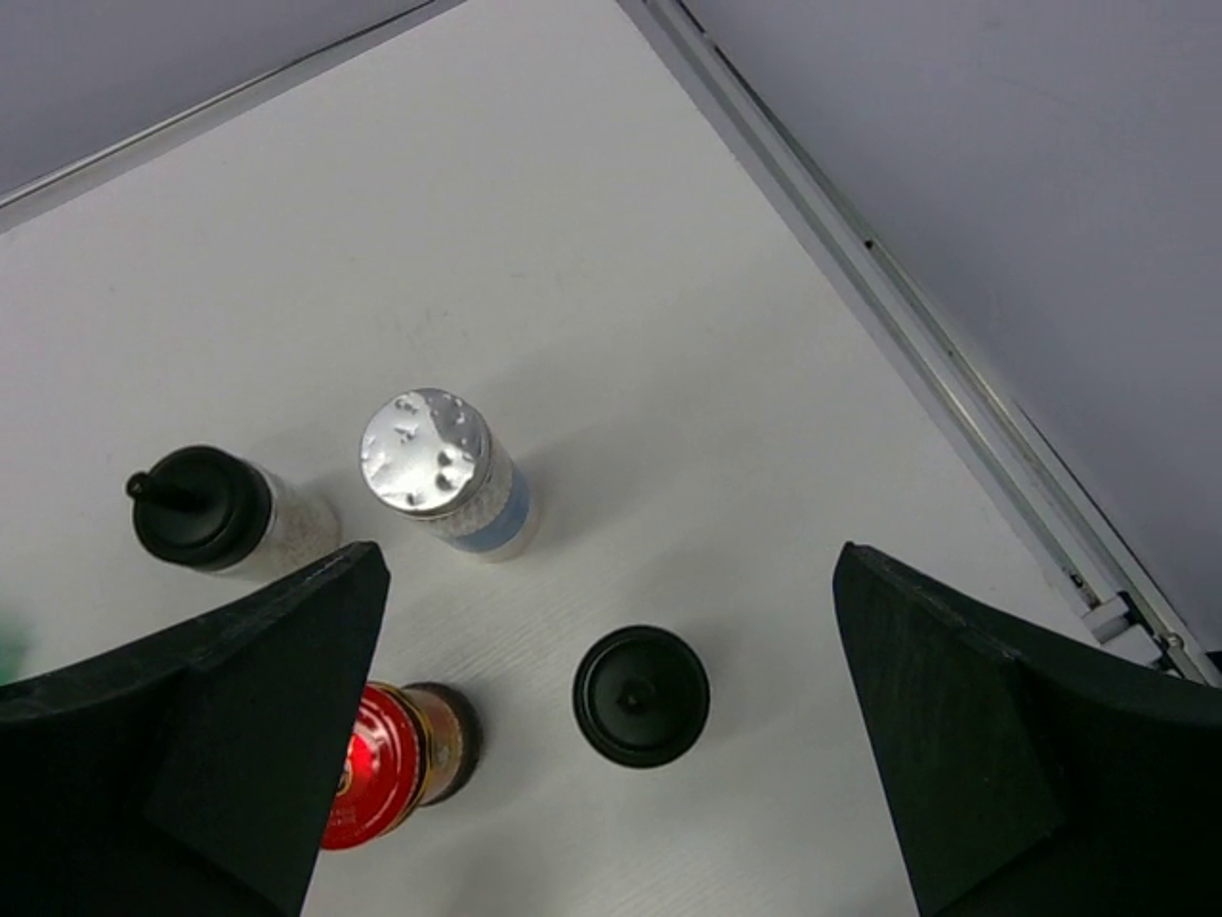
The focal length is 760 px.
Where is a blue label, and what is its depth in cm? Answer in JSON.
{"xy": [510, 516], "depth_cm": 39.7}
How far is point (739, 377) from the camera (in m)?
0.484
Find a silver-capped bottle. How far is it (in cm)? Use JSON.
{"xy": [434, 463], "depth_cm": 32.5}
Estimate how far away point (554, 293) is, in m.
0.512
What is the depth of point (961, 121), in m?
0.428
